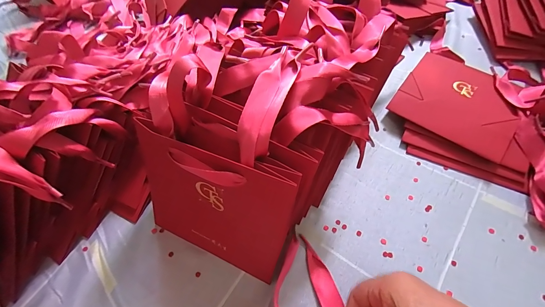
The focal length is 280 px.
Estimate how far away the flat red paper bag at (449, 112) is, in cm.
36.2
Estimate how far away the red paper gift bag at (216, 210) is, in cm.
24.4
